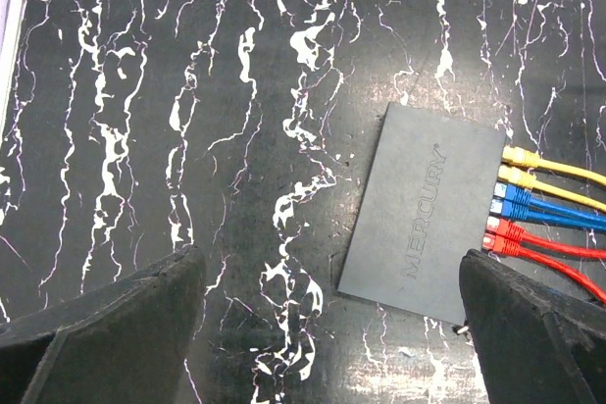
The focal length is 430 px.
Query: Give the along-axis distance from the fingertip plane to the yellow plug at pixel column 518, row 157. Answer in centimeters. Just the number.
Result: 17.1
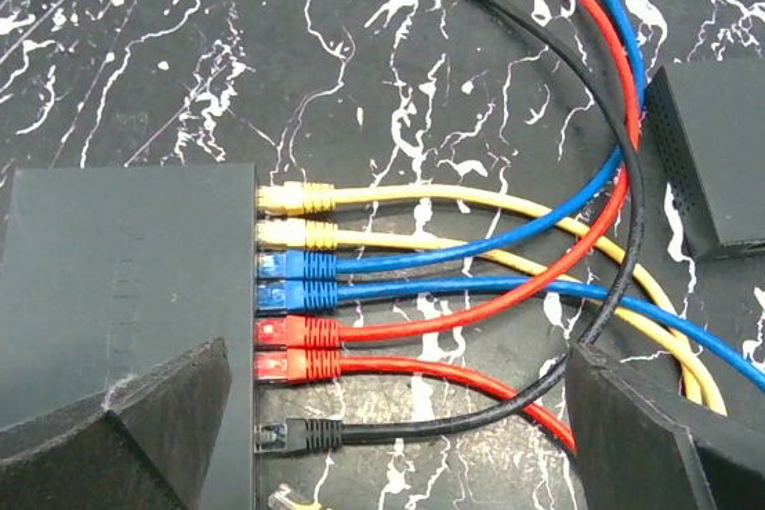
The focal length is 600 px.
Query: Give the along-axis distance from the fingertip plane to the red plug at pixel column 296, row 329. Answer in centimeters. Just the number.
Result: 6.4
